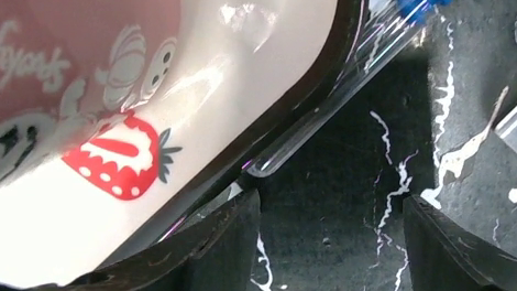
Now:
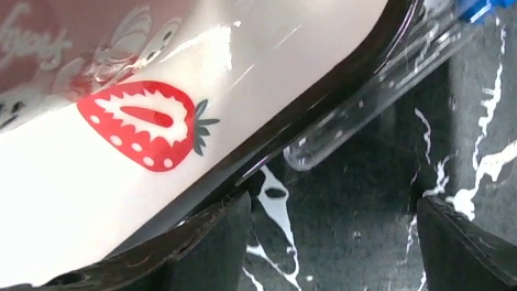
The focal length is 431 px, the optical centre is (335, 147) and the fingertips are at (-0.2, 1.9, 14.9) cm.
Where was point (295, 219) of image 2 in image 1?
[264, 229]
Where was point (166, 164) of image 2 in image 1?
[133, 193]
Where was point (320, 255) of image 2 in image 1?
[292, 263]
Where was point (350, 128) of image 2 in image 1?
[307, 134]
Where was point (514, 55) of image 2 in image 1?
[463, 51]
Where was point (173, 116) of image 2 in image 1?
[138, 146]
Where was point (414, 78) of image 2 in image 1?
[364, 79]
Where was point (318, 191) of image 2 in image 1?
[283, 199]
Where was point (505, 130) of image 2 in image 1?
[463, 126]
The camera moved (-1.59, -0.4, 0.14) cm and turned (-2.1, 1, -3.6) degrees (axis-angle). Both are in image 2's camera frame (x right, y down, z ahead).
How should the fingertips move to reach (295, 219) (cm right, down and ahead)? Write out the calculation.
Match in image 1: (264, 229)
Lens distortion: small
Corrected for the turn = (264, 229) rotated by (2.1, -1, 3.6) degrees = (252, 208)
Parallax in x = 252 - 295 = -43 px
Pixels from centre = 252 - 335 = -83 px
Depth = (focal length × move right - pixels from centre × move ahead) / parallax = (431 × (-1.59) - (-83) × 0.14) / (-43) = (-685.29 - (-11.62)) / (-43) = -673.67 / (-43) = 15.7 cm
Right of the camera = (x - centre x) × depth / focal length = (295 - 335) × 15.7 / 431 = -1.5 cm
Down from the camera = (y - centre y) × depth / focal length = (219 - 147) × 15.7 / 431 = 2.6 cm
Offset = (right, down, depth) - fingertips = (-1.5, 2.6, 15.7) - (-0.2, 1.9, 14.9) = (-1.3, 0.7, 0.8) cm
Between the fingers? maybe
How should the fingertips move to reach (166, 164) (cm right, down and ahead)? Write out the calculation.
Match in image 1: (133, 193)
Lens distortion: small
Corrected for the turn = (133, 193) rotated by (2.1, -1, 3.6) degrees = (122, 164)
Parallax in x = 122 - 166 = -44 px
Pixels from centre = 122 - 335 = -213 px
Depth = (focal length × move right - pixels from centre × move ahead) / parallax = (431 × (-1.59) - (-213) × 0.14) / (-44) = (-685.29 - (-29.82)) / (-44) = -655.47 / (-44) = 14.9 cm
Right of the camera = (x - centre x) × depth / focal length = (166 - 335) × 14.9 / 431 = -5.8 cm
Down from the camera = (y - centre y) × depth / focal length = (164 - 147) × 14.9 / 431 = 0.6 cm
Offset = (right, down, depth) - fingertips = (-5.8, 0.6, 14.9) - (-0.2, 1.9, 14.9) = (-5.6, -1.3, 0.0) cm
Between the fingers? no
